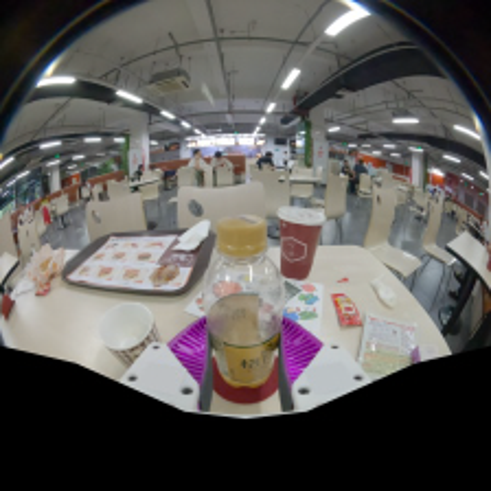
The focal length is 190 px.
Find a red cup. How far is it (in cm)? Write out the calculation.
Location: (301, 237)
Edge pixels: (281, 243), (316, 243)
Size in pixels = 316 - 281 = 35 px
Actual size ≈ 6.3 cm
Distance = focal length · actual size / size in pixels = 190 · 6.3 / 35 = 34.2 cm
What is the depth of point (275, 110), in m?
6.287
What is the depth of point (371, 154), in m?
6.056
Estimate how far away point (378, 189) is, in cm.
98.9
